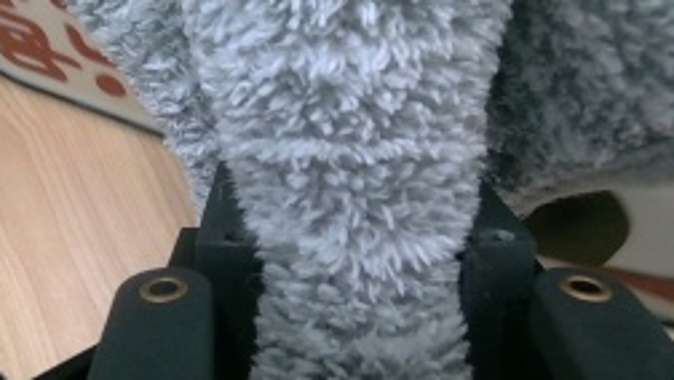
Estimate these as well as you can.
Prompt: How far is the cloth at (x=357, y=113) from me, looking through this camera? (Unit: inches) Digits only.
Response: 2.7

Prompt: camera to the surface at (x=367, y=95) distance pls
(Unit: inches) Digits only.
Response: 2.7

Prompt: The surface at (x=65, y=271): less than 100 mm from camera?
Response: No.

